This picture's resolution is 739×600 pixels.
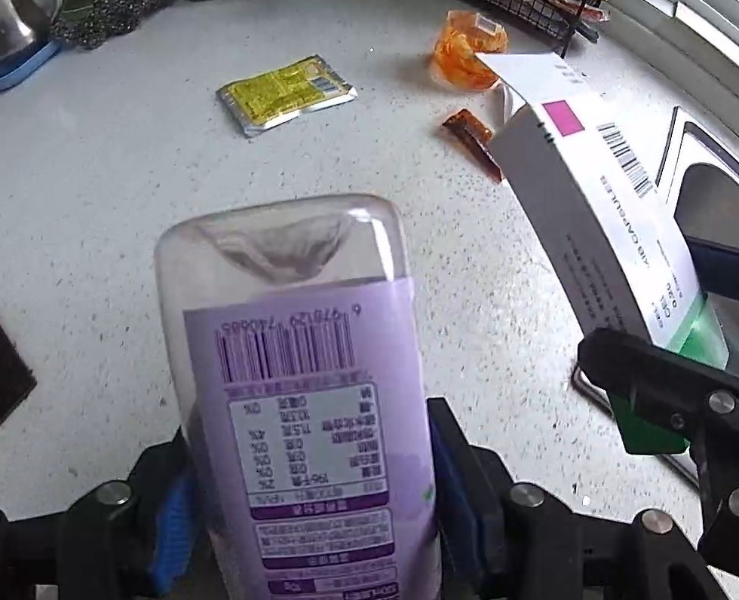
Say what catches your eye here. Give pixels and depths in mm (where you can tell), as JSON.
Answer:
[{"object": "yellow packet", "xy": [286, 93], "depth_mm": 341}, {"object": "white speckled counter", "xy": [99, 201], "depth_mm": 286}, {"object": "clear plastic bottle", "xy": [303, 420]}]

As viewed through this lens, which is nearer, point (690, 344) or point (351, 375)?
point (351, 375)

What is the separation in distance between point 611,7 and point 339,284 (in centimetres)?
61.4

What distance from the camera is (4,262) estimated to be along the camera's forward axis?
25.5cm

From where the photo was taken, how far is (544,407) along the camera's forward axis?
0.263m

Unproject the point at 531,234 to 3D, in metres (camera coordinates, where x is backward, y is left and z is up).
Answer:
(-0.316, -0.117, 0.046)

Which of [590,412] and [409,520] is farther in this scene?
[590,412]

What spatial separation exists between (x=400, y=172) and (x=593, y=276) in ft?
0.746

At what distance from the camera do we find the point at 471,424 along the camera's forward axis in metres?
0.254

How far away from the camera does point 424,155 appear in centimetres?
33.5

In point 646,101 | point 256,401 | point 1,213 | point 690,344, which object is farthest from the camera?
point 646,101

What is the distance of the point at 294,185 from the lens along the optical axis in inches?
12.19

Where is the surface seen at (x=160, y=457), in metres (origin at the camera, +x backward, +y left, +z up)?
(-0.085, 0.043, -0.033)

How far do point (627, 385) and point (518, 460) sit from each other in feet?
0.513

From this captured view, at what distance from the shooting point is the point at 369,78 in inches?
14.55

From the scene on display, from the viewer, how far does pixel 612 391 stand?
115 millimetres

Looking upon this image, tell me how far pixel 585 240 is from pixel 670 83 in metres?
0.550

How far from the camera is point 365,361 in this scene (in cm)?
8.1
